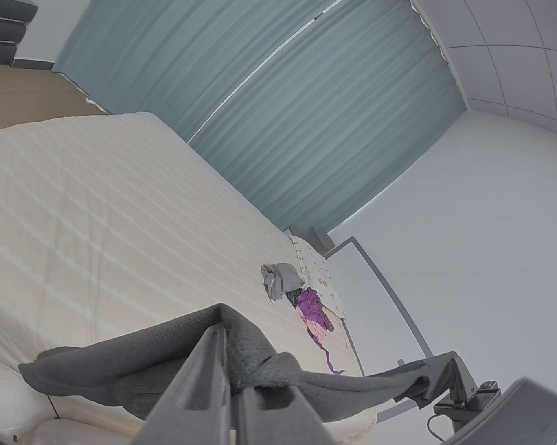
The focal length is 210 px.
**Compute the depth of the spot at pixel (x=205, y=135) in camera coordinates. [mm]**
1671mm

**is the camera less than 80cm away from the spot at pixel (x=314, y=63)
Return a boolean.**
False

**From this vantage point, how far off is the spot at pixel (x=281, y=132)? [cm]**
177.6cm

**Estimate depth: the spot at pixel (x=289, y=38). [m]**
1.386m

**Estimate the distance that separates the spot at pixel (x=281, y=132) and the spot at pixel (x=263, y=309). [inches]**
58.7in

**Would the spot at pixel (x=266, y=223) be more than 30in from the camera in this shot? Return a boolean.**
True

